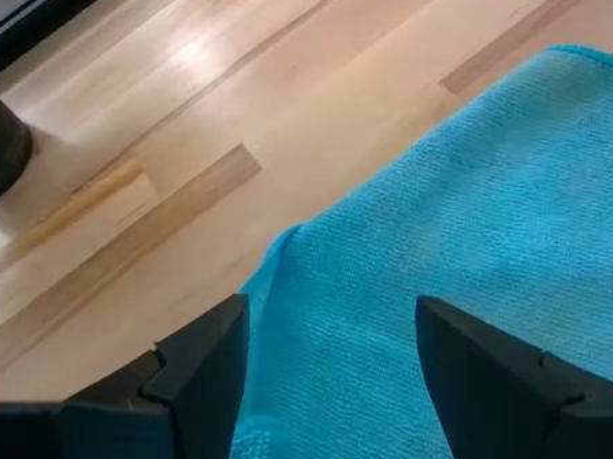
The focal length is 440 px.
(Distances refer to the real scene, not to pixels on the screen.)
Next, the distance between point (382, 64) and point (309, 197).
around 8.5 centimetres
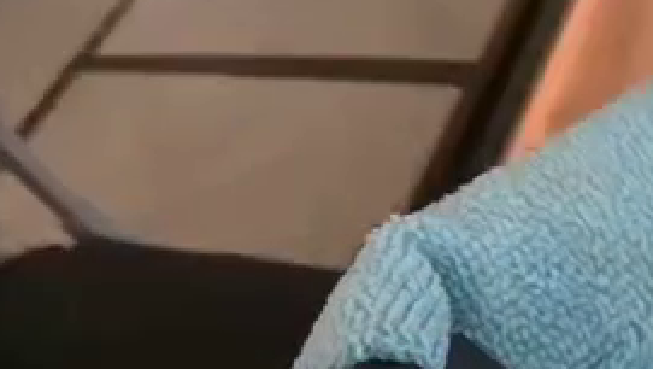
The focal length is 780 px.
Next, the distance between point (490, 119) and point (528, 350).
around 10.5 centimetres
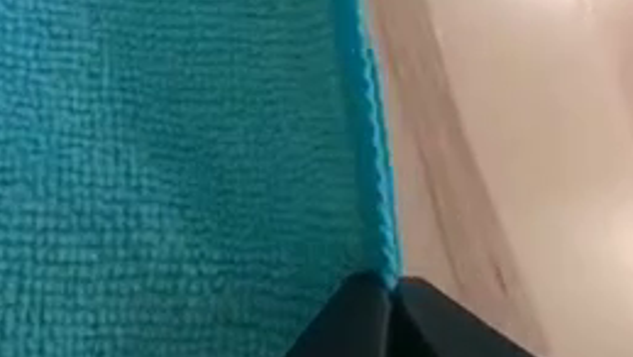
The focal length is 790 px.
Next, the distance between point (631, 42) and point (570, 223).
around 5.0 centimetres
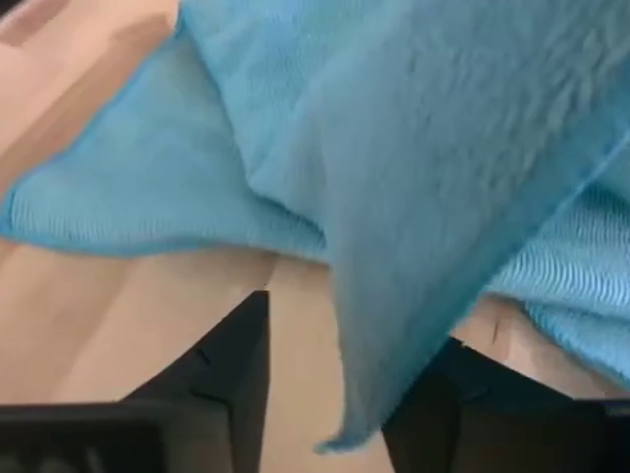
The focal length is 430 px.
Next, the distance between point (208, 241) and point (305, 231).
around 3.6 centimetres
